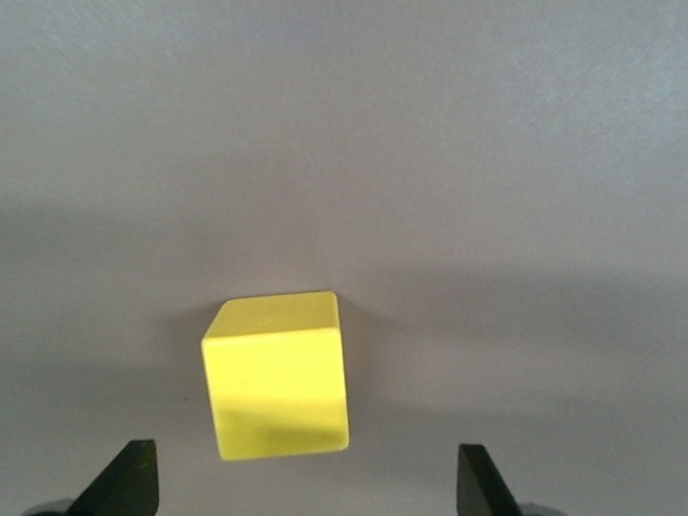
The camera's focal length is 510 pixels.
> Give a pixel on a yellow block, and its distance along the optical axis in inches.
(x=278, y=373), 7.4 inches
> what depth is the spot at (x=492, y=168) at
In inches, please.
about 8.7 inches
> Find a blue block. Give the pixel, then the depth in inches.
not in frame
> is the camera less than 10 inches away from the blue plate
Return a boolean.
can't see any blue plate
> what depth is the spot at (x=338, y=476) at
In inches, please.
about 9.9 inches
